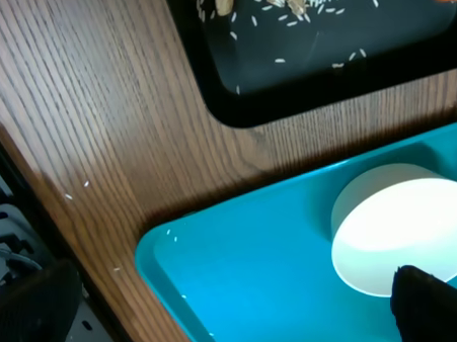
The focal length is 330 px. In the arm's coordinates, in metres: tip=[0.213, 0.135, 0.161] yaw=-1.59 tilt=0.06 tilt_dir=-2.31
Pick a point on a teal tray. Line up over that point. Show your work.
Teal tray: pixel (234, 266)
Where the gripper would land: (227, 109)
Gap right in the picture ≈ 0.007 m
Gap up in the picture ≈ -0.173 m
Picture right, in the arm's axes = (cos(yaw), sin(yaw)) = (cos(-1.59), sin(-1.59)) = (-0.019, -1.000)
Picture up, in the arm's axes = (-sin(yaw), cos(yaw)) = (1.000, -0.019)
Move = gap right · picture right + gap up · picture up = 0.007 · (-0.019, -1.000) + (-0.173) · (1.000, -0.019) = (-0.173, -0.004) m
Goal = tip + move = (0.213, 0.135) + (-0.173, -0.004) = (0.040, 0.131) m
Length of the move = √((-0.173)² + (-0.004)²) = 0.173 m
Lined up before the move (within 0.02 m)? 0.173 ≥ 0.02, so no
